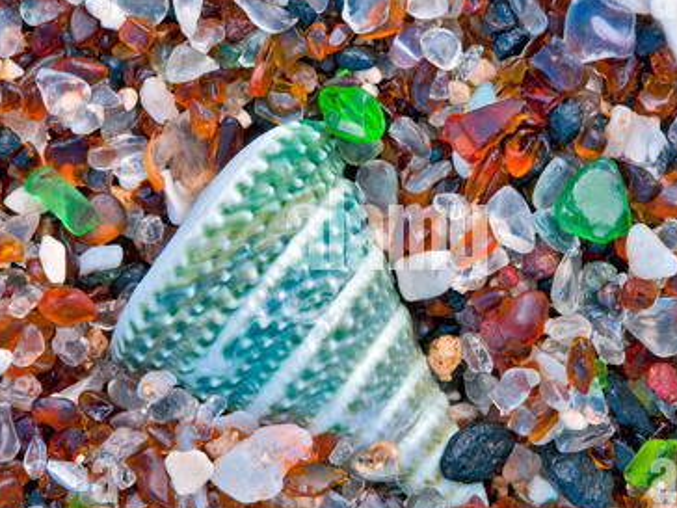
1. How far into the scene is the seashell, counting from the camera? Round it.
about 12 centimeters
2. From this vantage point, how far off is point (13, 133)? Round it.
about 13 centimeters
3. what depth is the black pebble @ (579, 479) at
Round it.
about 13 centimeters
4. Please report the distance between the lens and the translucent pebble @ (261, 462). Round it.
about 13 centimeters
